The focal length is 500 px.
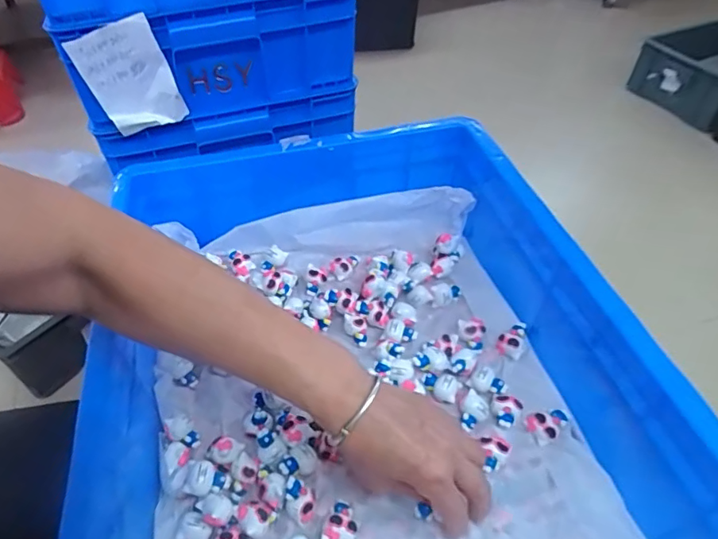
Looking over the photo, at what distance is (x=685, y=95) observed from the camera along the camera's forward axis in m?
1.60

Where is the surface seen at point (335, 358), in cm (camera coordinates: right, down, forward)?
(-1.7, 6.2, 34.8)

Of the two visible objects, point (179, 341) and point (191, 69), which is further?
point (191, 69)

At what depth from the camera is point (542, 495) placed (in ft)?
1.35

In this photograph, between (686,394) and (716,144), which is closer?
(686,394)

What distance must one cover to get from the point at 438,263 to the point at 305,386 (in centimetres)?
27.2

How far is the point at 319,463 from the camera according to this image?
16.56 inches

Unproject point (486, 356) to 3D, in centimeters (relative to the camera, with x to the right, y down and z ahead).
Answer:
(12.3, 8.5, 49.9)

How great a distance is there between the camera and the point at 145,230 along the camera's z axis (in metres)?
0.31

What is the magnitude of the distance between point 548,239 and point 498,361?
132 mm

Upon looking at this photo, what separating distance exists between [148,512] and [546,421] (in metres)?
0.34

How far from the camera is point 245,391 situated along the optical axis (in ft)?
1.53

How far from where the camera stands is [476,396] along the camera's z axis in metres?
0.45

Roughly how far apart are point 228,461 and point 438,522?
174 millimetres

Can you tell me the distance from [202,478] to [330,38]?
586 millimetres

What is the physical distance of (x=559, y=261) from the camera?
435 millimetres

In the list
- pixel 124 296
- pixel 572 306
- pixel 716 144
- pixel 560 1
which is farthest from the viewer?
pixel 560 1

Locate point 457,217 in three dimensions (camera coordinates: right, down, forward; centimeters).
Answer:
(11.1, -6.0, 58.7)

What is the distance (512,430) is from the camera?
44.4cm

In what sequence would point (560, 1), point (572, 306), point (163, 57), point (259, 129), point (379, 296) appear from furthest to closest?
point (560, 1), point (259, 129), point (163, 57), point (379, 296), point (572, 306)

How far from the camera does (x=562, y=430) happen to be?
43.7cm

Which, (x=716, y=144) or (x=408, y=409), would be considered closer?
(x=408, y=409)

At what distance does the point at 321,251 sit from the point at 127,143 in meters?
0.35
